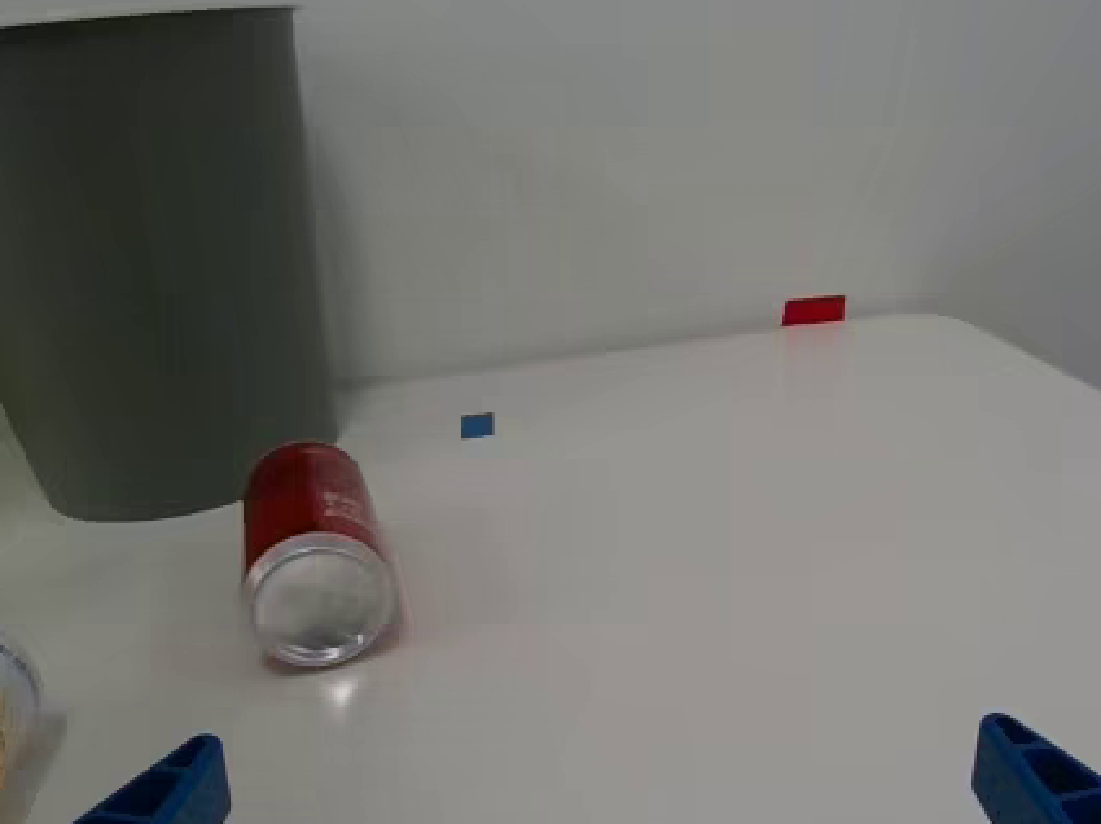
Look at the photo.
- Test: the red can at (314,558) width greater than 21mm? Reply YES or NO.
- YES.
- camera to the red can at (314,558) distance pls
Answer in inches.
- 13.7in.
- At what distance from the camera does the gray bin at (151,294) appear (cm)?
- 46.5cm.
